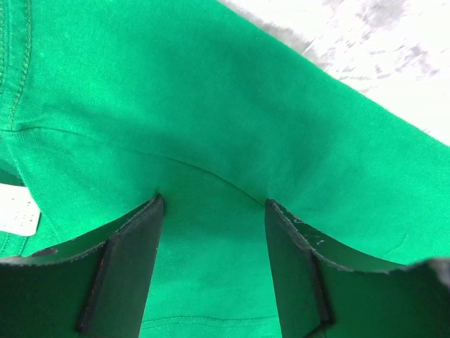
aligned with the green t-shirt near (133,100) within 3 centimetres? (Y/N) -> N
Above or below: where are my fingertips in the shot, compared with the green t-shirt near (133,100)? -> The fingertips appear below the green t-shirt near (133,100) in the shot.
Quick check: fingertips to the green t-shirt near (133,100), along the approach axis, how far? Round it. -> To be level with the green t-shirt near (133,100), the gripper must still advance 2 centimetres.
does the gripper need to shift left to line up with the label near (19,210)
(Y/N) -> Y
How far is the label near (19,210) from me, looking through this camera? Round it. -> The camera is separated from the label near (19,210) by 14 centimetres.
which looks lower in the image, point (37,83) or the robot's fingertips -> The robot's fingertips are lower in the image.
